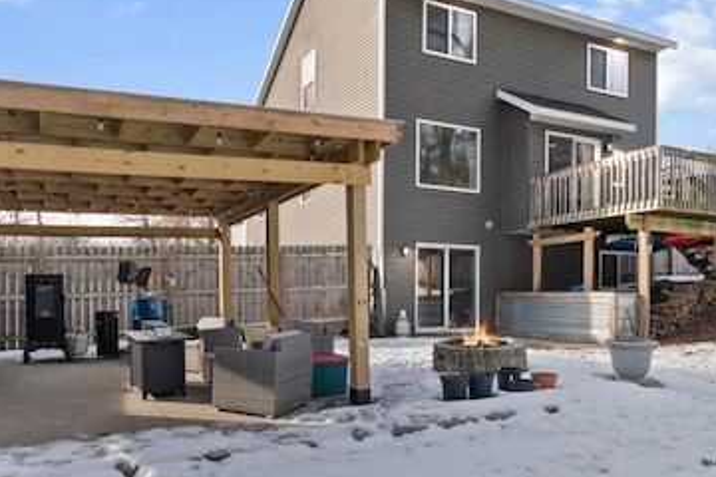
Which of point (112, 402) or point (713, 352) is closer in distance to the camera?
point (112, 402)

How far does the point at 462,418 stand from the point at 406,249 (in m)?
7.03

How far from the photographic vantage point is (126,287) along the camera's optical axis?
33.7ft

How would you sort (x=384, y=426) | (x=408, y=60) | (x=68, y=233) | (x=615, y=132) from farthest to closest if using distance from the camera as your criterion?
(x=615, y=132)
(x=408, y=60)
(x=68, y=233)
(x=384, y=426)

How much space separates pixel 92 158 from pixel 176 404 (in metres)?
2.50

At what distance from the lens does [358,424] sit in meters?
5.00

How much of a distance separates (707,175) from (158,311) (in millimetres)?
9761

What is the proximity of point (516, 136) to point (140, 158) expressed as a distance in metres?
10.2

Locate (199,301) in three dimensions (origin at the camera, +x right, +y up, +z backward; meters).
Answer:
(-2.91, -1.14, -10.89)

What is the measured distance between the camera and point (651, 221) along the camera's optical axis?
11.3m

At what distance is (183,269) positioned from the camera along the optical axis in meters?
10.7

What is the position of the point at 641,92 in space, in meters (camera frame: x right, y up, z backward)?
(6.86, 3.63, -16.00)

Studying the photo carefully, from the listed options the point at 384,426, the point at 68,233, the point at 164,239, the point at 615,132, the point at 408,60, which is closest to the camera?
the point at 384,426

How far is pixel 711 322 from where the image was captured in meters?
11.7

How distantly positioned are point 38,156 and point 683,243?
1365cm

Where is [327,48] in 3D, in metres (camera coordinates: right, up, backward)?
(-0.75, 4.34, -13.81)

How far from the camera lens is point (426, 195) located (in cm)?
1263

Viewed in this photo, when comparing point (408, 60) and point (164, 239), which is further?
point (408, 60)

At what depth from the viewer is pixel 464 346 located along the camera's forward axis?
6699 millimetres

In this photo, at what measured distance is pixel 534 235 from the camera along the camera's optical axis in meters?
13.3

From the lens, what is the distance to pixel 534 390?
6560 millimetres

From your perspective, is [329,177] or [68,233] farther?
[68,233]

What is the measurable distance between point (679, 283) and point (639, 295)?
214cm
